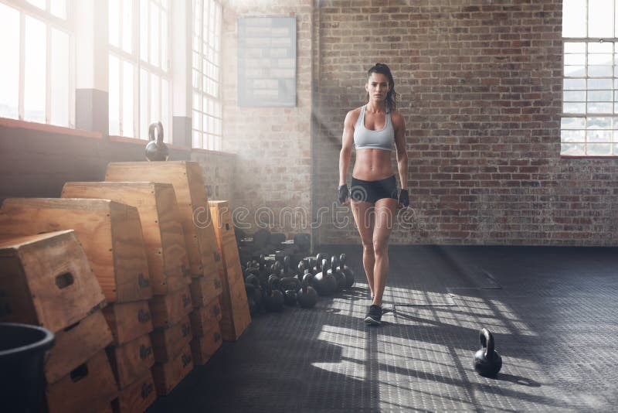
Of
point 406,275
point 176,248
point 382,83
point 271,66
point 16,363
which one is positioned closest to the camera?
point 16,363

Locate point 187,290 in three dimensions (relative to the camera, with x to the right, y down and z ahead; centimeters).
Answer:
(-63, 44, 301)

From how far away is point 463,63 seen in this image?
850 centimetres

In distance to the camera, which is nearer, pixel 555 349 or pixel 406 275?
pixel 555 349

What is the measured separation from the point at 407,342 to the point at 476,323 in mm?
737

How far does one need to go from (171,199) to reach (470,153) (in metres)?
6.43

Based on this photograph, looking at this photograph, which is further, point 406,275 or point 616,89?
point 616,89

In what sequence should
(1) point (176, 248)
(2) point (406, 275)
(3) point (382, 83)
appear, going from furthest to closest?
(2) point (406, 275)
(3) point (382, 83)
(1) point (176, 248)

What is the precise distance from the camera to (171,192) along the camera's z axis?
296cm

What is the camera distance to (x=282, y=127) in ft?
25.0

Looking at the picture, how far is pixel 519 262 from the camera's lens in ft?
23.3

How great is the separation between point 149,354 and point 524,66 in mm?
7563

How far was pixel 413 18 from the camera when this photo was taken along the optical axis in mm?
8539

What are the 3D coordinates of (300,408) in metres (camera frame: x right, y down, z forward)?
(-0.04, 0.88, 2.52)

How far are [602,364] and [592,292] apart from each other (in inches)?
89.4

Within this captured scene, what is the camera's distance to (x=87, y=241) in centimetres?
238

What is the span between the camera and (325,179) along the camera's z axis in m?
8.65

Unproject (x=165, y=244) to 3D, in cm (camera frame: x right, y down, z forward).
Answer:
(-69, 18, 279)

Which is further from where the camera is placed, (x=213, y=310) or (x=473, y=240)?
(x=473, y=240)

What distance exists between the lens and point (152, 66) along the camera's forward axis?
512 cm

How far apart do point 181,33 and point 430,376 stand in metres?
4.13

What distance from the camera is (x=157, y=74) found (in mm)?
5254

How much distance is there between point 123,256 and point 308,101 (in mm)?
5444
